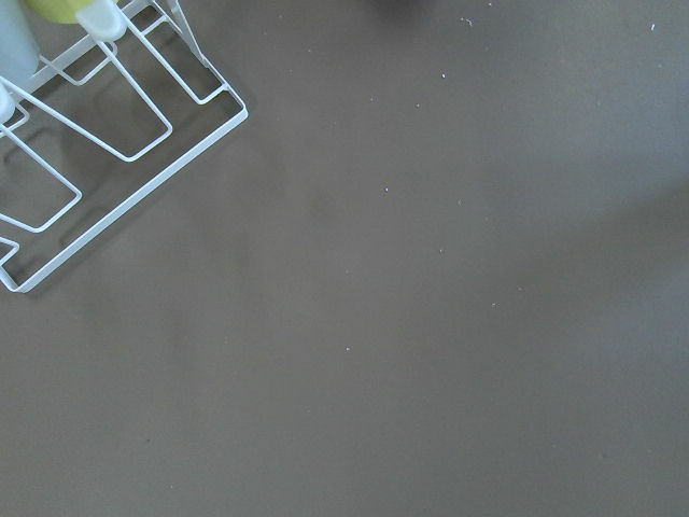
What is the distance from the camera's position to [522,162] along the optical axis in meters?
0.416

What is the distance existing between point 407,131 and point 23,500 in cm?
40.7

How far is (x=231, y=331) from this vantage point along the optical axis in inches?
15.29

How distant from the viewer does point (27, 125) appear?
0.400 m

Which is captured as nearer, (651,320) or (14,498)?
(14,498)

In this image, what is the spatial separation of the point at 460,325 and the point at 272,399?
0.515 ft

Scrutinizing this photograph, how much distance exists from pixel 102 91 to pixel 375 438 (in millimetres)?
352

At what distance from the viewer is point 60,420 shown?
0.374 metres

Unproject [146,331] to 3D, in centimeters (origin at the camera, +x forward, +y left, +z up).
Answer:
(38.5, 15.2, -5.4)

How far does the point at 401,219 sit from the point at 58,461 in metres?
0.318

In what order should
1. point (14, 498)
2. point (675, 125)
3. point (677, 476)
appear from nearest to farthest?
1. point (14, 498)
2. point (677, 476)
3. point (675, 125)

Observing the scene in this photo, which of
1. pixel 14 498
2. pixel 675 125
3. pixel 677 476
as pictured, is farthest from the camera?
pixel 675 125

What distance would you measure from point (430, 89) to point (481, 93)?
4.4 cm

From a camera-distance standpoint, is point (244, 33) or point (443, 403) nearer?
point (443, 403)

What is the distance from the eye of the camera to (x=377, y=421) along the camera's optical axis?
38.5 centimetres

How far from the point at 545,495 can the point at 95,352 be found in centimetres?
36.2

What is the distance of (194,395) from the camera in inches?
15.00

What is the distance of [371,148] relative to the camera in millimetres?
412

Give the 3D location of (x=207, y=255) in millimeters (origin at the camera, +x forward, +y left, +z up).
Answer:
(395, 108, 4)

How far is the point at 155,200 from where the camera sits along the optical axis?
39.8 centimetres

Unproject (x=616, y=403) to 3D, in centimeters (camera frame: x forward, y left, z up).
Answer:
(39.6, -21.5, -11.2)

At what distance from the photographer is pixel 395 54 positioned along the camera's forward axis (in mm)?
423
